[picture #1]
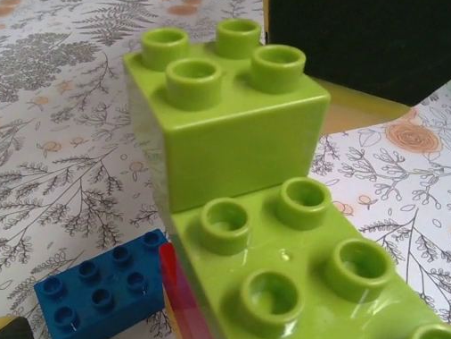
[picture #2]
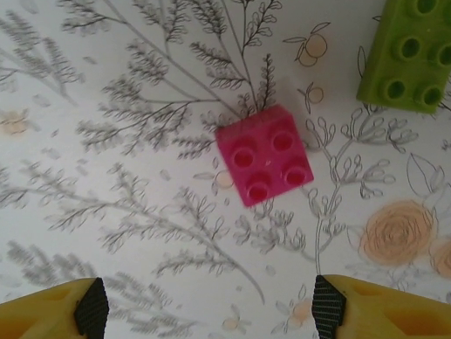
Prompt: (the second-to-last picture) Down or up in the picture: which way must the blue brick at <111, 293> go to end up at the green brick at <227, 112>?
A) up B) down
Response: A

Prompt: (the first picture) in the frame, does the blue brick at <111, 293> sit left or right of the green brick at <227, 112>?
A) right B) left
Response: B

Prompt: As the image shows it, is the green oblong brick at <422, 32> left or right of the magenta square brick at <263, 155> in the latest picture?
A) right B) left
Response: A

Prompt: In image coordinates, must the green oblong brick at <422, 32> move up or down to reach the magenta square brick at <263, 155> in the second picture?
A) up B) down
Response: B

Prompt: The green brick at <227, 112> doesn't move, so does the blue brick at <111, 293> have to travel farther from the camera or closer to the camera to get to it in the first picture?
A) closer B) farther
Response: A

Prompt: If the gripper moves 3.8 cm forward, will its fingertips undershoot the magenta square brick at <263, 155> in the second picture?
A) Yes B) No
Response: A

